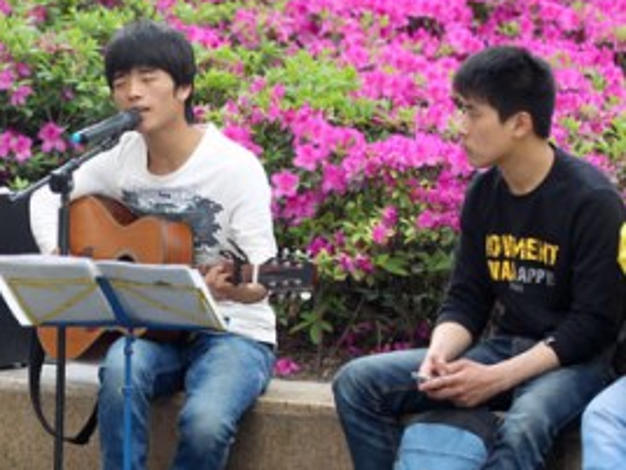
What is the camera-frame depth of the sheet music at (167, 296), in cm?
993.7
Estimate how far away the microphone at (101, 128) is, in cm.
1017.3
